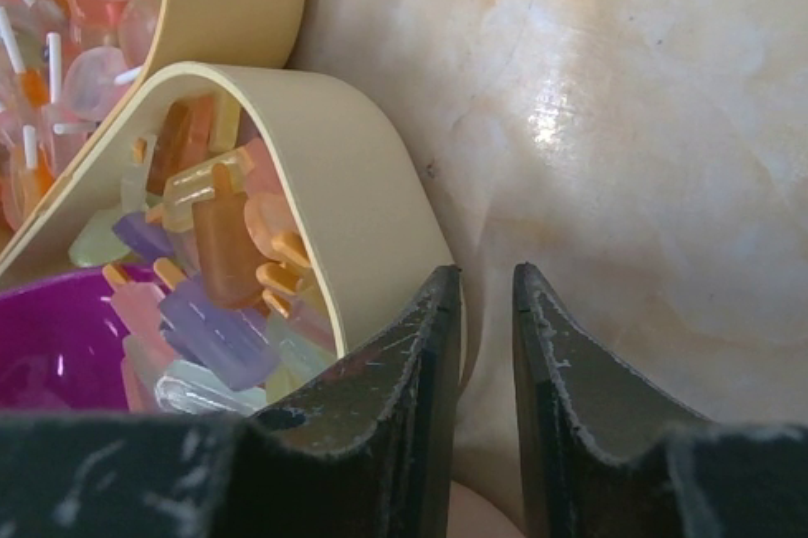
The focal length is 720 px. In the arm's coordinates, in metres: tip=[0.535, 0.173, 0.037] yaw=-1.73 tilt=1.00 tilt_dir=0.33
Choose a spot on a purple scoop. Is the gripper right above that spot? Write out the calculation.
Purple scoop: at (20, 350)
Spot straight below the gripper: (520, 272)
Gap right in the image ≈ -0.140 m
Gap up in the image ≈ -0.031 m
Image right, in the arm's axes = (cos(yaw), sin(yaw)) = (cos(-1.73), sin(-1.73)) = (-0.159, -0.987)
Image up, in the arm's axes = (-sin(yaw), cos(yaw)) = (0.987, -0.159)
Move = gap right × image right + gap up × image up = -0.140 × (-0.159, -0.987) + (-0.031) × (0.987, -0.159) = (-0.008, 0.143) m
New position = tip + move = (0.535, 0.173) + (-0.008, 0.143) = (0.527, 0.316) m
Distance to move = √((-0.008)² + 0.143²) = 0.143 m
Lined up (within 0.02 m)? 0.143 ≥ 0.02, so no
